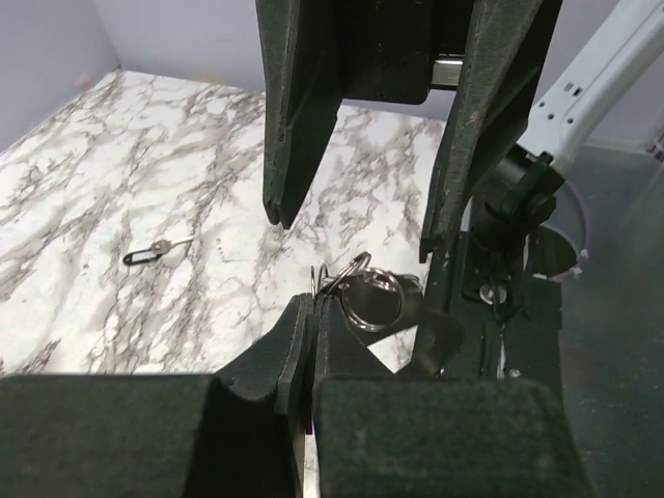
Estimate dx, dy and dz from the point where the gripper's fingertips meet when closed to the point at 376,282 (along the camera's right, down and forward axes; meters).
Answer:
(0.022, -0.008, 0.002)

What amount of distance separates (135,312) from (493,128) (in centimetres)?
44.7

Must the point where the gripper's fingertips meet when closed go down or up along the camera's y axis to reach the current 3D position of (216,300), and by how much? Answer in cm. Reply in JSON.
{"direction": "down", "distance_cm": 3.6}

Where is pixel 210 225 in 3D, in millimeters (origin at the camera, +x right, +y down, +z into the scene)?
(-171, -39, 555)

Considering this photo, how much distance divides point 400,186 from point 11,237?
54.4cm

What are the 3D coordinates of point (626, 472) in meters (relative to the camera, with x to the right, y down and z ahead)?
(0.261, 0.196, 0.361)

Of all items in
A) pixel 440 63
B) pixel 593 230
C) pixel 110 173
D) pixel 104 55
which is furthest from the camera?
pixel 104 55

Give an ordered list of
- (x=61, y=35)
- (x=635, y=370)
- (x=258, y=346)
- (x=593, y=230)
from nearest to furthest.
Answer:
(x=258, y=346)
(x=635, y=370)
(x=593, y=230)
(x=61, y=35)

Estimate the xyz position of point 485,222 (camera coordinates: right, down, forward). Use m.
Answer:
(0.183, -0.039, 0.496)

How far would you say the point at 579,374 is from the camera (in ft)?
1.37

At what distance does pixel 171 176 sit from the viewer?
619 mm

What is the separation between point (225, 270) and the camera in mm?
507

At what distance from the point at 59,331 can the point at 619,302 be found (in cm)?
64.6

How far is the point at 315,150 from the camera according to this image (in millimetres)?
155

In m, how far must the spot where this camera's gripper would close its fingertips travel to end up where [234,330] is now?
0.33

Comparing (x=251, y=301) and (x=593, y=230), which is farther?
(x=593, y=230)

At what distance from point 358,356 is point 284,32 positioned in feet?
0.33

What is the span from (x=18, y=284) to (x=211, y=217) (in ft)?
0.80

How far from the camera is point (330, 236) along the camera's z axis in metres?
0.54

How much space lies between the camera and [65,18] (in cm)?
72.6

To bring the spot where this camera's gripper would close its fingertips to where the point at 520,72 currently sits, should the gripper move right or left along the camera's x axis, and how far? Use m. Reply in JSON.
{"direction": "right", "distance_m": 0.070}

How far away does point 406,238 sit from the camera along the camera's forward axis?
1.780 feet

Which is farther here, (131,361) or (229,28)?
(229,28)

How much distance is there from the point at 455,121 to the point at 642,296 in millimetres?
501

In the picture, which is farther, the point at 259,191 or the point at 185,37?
the point at 185,37

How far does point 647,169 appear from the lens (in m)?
0.63

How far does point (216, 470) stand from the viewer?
0.04 m
